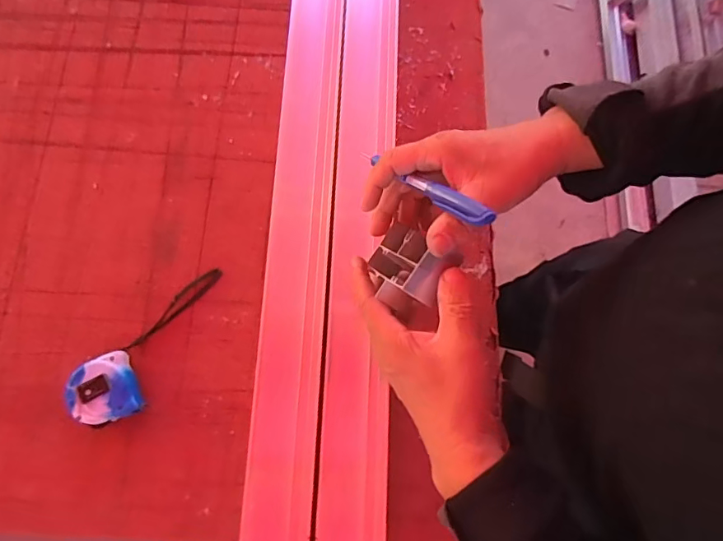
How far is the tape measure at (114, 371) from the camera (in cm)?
54.8
